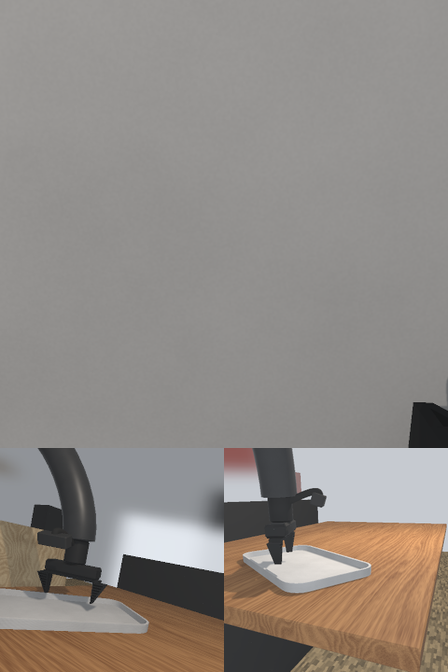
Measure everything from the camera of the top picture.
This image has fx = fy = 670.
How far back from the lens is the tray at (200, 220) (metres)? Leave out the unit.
0.135
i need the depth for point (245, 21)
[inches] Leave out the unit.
4.9
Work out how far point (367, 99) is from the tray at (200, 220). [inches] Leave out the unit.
1.6
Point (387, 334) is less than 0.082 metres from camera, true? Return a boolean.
False
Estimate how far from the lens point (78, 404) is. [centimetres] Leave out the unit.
14.8
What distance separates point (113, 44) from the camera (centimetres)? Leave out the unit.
12.4
